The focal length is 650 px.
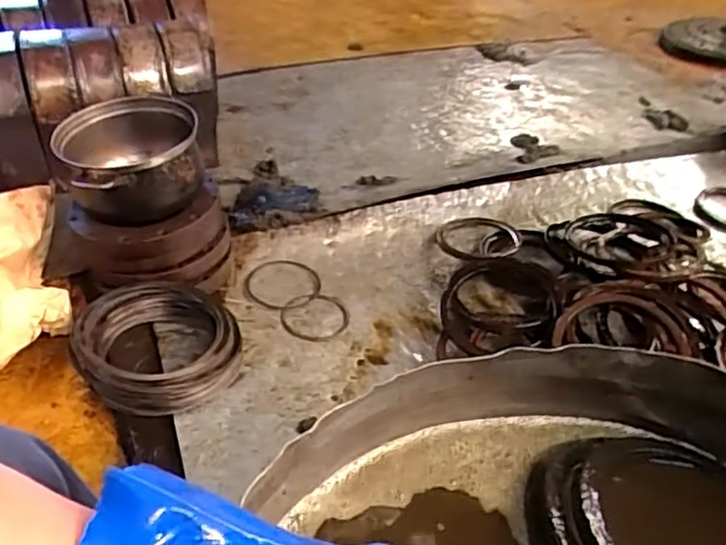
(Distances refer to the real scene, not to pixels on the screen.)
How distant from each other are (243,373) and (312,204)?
0.404m

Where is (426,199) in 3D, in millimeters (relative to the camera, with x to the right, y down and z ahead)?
(113, -130, 1177)

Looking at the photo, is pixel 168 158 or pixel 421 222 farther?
pixel 421 222

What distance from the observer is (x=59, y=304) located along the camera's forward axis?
91.2cm

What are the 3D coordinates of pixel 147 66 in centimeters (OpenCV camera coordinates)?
(-39.0, -37.3, 116.2)

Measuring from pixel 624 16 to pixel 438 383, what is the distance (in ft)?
5.744

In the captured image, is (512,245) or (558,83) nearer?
(512,245)

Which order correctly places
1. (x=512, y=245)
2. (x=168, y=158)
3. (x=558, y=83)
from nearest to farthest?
(x=168, y=158) < (x=512, y=245) < (x=558, y=83)

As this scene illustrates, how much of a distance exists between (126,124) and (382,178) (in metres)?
0.519

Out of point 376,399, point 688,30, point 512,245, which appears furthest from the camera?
point 688,30

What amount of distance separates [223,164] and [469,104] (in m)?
0.592

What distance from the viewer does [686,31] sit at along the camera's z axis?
1767 mm

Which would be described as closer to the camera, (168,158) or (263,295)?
(168,158)

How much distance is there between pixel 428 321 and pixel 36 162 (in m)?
0.764

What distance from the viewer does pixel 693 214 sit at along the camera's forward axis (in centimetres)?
125.8

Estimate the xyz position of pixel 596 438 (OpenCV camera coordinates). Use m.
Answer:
(0.193, 0.138, 0.554)

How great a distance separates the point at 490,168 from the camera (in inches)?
52.61

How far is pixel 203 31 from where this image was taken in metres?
1.232

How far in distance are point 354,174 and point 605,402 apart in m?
0.870

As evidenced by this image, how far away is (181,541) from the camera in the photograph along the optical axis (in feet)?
0.939

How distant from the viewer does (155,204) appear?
902 millimetres

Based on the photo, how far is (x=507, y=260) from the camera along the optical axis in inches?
41.70

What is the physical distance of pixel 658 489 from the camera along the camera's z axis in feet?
1.744
